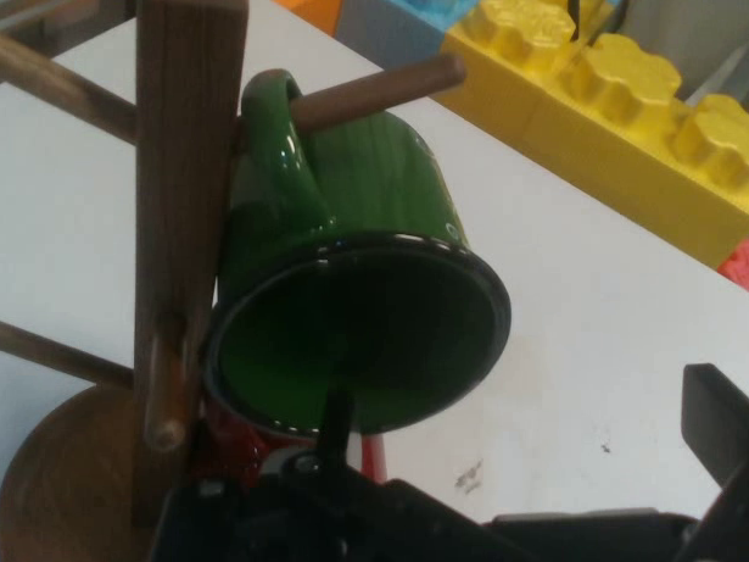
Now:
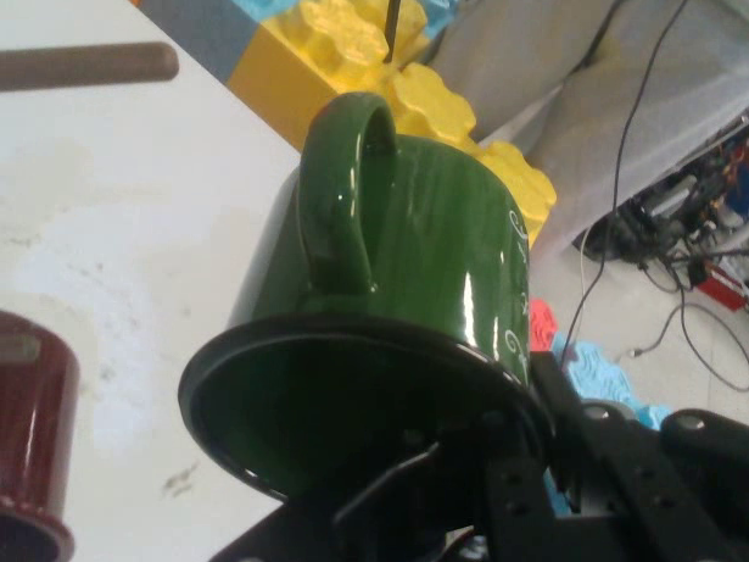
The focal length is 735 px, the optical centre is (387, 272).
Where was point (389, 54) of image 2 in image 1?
[575, 30]
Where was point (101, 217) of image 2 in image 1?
hidden
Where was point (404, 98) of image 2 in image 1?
[602, 71]
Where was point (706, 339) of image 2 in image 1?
out of view
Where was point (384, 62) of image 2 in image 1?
[572, 40]
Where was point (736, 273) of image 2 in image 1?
out of view
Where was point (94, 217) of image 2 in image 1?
hidden
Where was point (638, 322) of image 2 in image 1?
out of view
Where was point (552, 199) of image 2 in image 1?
out of view
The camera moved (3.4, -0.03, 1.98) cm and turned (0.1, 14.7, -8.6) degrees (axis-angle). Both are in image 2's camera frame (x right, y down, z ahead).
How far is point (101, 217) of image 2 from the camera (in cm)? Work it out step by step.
Same point in image 1: hidden, so can't triangulate
Estimated depth ~ 48.4 cm
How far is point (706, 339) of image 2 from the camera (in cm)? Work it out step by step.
Same point in image 1: out of view, so can't triangulate
Estimated depth ~ 199.2 cm
